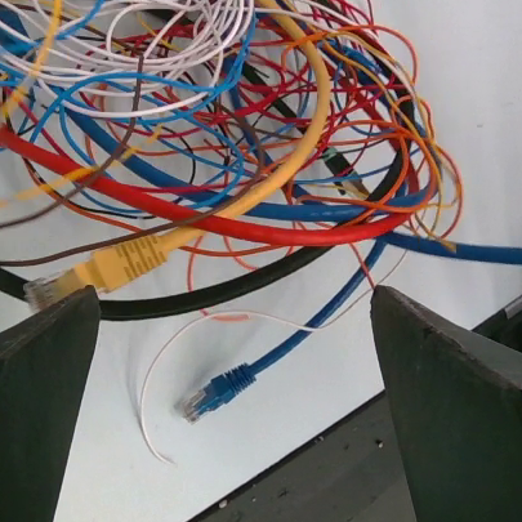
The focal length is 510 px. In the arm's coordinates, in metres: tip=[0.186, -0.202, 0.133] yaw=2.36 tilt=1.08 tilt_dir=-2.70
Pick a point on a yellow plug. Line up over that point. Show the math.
Yellow plug: at (112, 267)
Spot straight below the gripper: (115, 295)
Error right in the image: about -0.027 m
Error up in the image: about 0.010 m
Image right, in the arm's axes = (cos(yaw), sin(yaw)) = (cos(2.36), sin(2.36)) = (-0.710, 0.704)
Image up, in the arm's axes = (-sin(yaw), cos(yaw)) = (-0.704, -0.710)
Move = error right * image right + error up * image up = -0.027 * (-0.710, 0.704) + 0.010 * (-0.704, -0.710) = (0.012, -0.026) m
Goal = tip + move = (0.186, -0.202) + (0.012, -0.026) = (0.198, -0.228) m
Length of the move = sqrt(0.012^2 + (-0.026)^2) = 0.029 m
Lined up before the move (within 0.02 m)? 0.029 >= 0.02, so no
